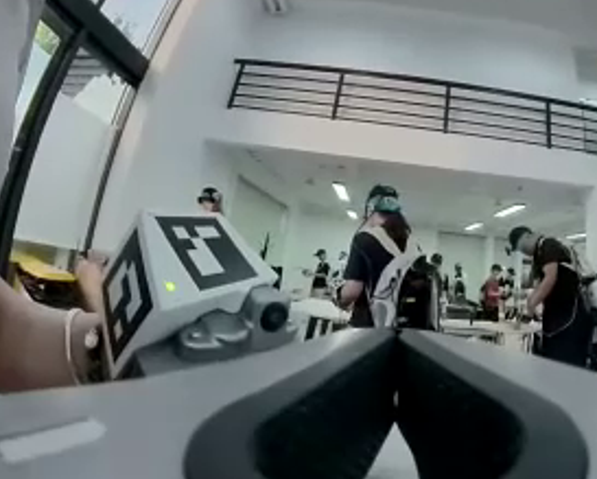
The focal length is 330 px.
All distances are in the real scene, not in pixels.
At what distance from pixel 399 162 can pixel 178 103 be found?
2724 millimetres

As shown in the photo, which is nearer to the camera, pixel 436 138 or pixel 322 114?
pixel 436 138

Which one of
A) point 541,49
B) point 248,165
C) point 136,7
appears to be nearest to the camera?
point 136,7

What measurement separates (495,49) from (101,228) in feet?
18.05

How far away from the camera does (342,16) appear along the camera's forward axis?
171.49 inches

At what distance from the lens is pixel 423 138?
12.365ft

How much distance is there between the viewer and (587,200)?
323.1 centimetres

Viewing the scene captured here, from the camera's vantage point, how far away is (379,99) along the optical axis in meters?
4.08

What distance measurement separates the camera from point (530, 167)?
132.35 inches

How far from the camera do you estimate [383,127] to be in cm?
391.1

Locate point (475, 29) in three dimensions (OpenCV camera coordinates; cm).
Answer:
(254.6, -315.5, 381.9)

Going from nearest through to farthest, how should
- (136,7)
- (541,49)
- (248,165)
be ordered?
(136,7)
(541,49)
(248,165)

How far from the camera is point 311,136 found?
4151 millimetres

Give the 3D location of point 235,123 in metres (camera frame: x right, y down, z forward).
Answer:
(-0.906, -1.523, 4.413)

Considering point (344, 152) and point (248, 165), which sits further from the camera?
point (248, 165)

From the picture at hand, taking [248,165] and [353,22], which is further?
[248,165]

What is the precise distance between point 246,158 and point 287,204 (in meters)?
2.43

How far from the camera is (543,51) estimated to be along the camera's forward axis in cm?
352.2

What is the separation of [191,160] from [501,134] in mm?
4125

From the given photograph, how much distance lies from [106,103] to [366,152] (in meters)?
2.96

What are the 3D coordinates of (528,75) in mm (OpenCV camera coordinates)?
(3227, -2313, 3569)

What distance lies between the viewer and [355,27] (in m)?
4.28

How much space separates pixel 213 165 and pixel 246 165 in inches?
44.89
